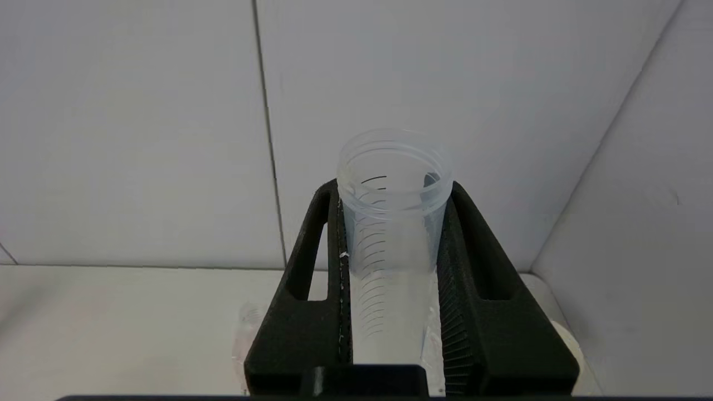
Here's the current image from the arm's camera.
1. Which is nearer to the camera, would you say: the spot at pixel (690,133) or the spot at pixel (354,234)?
The spot at pixel (354,234).
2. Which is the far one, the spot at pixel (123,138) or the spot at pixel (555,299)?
The spot at pixel (555,299).
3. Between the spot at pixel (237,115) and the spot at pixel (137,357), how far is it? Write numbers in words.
Thirty-two centimetres.
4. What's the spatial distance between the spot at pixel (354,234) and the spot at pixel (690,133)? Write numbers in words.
Thirty-seven centimetres.
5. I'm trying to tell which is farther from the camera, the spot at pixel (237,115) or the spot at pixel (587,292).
The spot at pixel (587,292).
